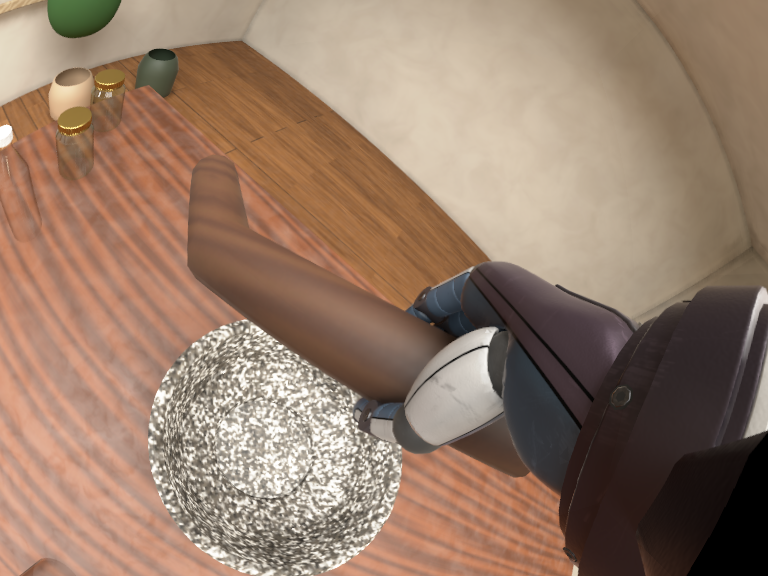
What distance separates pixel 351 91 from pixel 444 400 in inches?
120.73

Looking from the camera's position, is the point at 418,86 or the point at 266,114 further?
the point at 418,86

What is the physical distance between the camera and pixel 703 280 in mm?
2189

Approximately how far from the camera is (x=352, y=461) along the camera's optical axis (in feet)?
1.543

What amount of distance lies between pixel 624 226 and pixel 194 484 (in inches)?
131.58

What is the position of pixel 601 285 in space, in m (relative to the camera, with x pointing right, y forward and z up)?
(2.286, 2.808, 0.026)

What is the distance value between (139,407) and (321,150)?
2267mm

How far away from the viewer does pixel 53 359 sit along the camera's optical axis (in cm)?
28.1

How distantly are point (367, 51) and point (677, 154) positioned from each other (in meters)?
2.869

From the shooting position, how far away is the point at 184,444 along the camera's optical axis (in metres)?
0.334

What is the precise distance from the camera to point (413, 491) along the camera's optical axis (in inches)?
22.17

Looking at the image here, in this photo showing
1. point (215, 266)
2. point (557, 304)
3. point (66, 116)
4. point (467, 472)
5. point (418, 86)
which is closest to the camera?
point (557, 304)

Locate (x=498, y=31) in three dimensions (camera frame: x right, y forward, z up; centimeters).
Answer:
(89.1, 179.8, 199.5)

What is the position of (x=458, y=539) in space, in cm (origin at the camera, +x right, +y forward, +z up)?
(17.0, 55.5, -57.5)

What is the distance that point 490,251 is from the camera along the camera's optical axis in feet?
10.120

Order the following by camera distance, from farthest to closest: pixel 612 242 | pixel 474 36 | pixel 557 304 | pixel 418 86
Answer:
pixel 612 242 > pixel 418 86 > pixel 474 36 > pixel 557 304

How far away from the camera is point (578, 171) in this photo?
7.434ft

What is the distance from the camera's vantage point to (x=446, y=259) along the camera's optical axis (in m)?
2.582

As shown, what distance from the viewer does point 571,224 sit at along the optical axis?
2580 mm

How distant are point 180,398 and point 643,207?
3.326 meters

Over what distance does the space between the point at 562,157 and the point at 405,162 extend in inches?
56.34

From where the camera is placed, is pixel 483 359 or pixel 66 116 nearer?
pixel 483 359

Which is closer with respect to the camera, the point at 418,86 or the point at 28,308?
the point at 28,308
